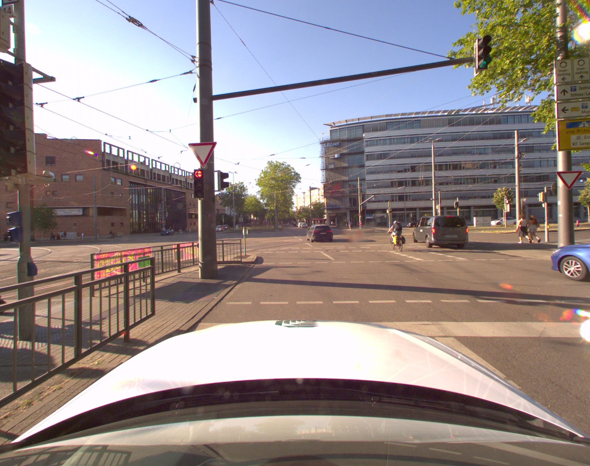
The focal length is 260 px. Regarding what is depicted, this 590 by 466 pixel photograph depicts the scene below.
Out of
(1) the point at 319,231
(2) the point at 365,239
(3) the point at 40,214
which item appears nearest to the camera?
(1) the point at 319,231

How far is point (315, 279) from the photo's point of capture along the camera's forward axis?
7.30 metres

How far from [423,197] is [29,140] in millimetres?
64037

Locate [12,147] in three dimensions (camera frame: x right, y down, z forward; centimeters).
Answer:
(-357, -107, 318)

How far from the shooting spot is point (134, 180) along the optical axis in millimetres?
62022

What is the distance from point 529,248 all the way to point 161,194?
2557 inches

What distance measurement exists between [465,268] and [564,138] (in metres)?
7.12

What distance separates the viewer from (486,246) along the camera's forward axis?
1553 cm

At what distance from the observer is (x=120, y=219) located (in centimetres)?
5792

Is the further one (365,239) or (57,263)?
(365,239)

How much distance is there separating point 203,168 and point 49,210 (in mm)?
58557

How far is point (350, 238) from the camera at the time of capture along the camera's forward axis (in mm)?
24558

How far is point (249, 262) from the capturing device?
10287mm

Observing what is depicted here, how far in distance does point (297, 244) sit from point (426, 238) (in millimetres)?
8834

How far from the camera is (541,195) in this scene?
1659cm

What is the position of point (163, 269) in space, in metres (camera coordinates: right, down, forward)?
(-4.99, 1.35, 9.82)

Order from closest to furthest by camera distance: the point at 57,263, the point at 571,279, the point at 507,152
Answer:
1. the point at 571,279
2. the point at 57,263
3. the point at 507,152

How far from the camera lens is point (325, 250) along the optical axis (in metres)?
14.4

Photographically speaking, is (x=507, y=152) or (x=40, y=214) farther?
(x=507, y=152)

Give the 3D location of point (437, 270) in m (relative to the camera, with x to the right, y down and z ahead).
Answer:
(4.49, 1.16, 8.19)

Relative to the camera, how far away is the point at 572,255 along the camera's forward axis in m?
6.95

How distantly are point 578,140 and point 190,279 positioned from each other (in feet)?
49.3

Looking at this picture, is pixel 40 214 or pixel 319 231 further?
pixel 40 214
